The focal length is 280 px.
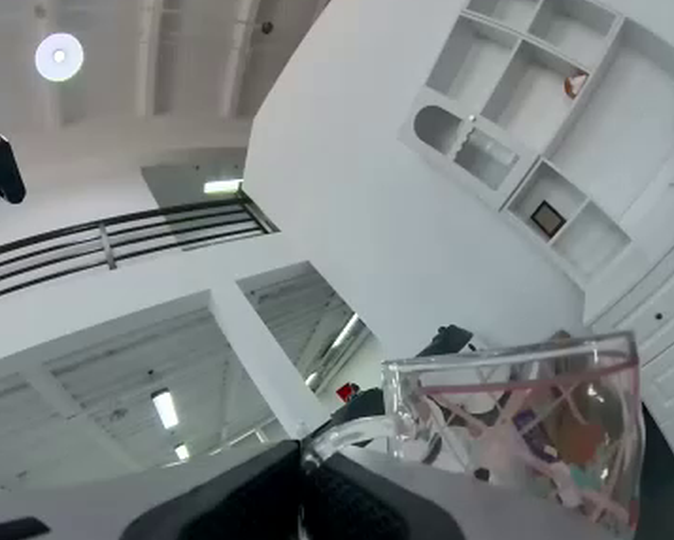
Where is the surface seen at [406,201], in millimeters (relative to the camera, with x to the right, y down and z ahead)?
(447, -441, 1815)

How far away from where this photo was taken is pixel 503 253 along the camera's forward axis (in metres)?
1.479

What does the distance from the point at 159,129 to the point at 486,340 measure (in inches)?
162.88

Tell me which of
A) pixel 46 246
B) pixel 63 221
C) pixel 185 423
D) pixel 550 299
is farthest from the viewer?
pixel 185 423

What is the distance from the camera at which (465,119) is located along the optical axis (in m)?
1.197

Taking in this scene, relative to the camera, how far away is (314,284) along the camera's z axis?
3338 millimetres

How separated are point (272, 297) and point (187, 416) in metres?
2.286

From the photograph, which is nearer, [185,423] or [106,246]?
[106,246]

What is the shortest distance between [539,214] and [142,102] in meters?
3.978

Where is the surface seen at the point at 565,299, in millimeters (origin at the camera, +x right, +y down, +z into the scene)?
(1168, 120, 1274)

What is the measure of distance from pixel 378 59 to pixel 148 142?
3.068m

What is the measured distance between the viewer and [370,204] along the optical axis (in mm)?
2016

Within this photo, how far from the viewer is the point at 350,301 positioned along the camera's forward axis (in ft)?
7.780

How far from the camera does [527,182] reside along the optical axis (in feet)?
3.674

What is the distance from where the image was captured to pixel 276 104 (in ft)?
7.884

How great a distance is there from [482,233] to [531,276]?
0.349 m

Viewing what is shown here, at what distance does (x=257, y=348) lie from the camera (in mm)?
1765

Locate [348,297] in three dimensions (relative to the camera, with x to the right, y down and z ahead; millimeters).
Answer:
(98, 228, 2385)

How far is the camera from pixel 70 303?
4.662 feet

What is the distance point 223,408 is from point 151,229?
2.969 metres

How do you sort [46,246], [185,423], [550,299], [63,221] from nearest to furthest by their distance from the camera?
1. [550,299]
2. [46,246]
3. [63,221]
4. [185,423]

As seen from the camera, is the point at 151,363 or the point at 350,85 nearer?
the point at 350,85

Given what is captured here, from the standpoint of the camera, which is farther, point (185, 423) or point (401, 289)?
point (185, 423)
